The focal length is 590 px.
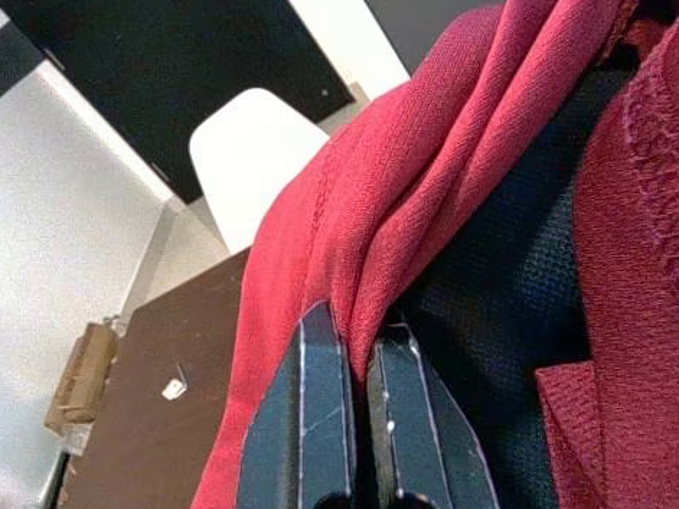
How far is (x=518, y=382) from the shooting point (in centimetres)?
9.7

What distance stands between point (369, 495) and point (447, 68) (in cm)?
6.4

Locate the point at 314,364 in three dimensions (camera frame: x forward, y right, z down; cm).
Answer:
(8.5, -0.4, 1.6)

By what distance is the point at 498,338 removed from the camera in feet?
0.33

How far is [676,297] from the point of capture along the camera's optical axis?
7.8 cm

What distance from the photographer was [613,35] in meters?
0.09

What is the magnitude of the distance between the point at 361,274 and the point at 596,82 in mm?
48

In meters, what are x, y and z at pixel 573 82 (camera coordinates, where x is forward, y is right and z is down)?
(0.088, 0.034, -0.025)

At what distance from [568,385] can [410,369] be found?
0.081 ft

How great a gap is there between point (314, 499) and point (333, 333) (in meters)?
0.03

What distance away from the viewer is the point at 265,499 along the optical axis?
2.66 inches

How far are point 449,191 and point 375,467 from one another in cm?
4.1

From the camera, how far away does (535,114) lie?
0.09 metres

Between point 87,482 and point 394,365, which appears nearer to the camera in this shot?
point 394,365

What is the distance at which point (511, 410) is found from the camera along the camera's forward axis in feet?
0.32

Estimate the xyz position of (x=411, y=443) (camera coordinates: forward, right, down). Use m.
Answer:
(0.074, 0.009, 0.023)

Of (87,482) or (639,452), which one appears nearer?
(639,452)

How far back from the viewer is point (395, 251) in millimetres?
89

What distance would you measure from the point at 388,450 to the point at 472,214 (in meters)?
0.04

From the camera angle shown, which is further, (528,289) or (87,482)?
(87,482)

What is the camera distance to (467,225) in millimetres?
100
